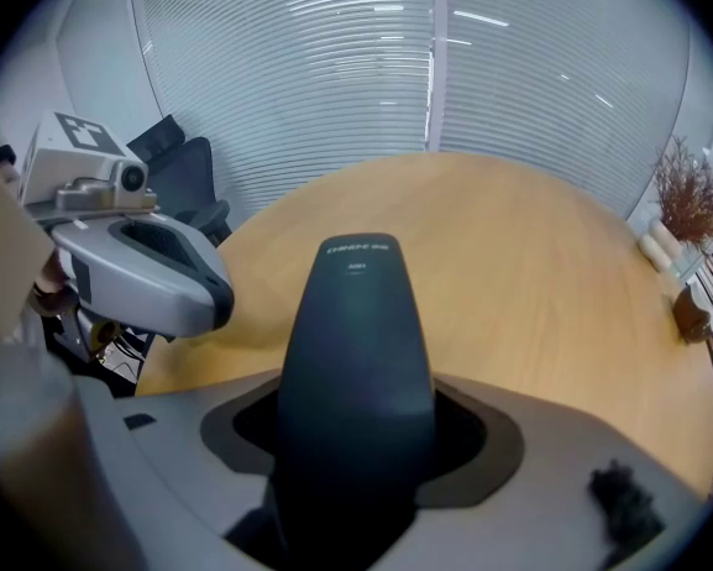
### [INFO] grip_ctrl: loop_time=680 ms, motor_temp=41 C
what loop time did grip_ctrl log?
680 ms

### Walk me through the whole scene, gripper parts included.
A wooden table with a rounded far edge fills the middle of the view, with a dark gripper finger in front and a second grey gripper with a small camera on it at the left. Behind the table are glass panels with horizontal blinds and a dark office chair. At the right edge there are reddish dried stems and a small brown object.

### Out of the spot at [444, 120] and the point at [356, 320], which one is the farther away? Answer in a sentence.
The spot at [444, 120], it's more distant.

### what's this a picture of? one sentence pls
A wrist-camera view over a mostly bare wooden table in an office-like room, with another gripper device at the left.

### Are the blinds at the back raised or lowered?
Lowered

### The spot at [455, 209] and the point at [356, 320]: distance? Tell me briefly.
0.210 meters or so.

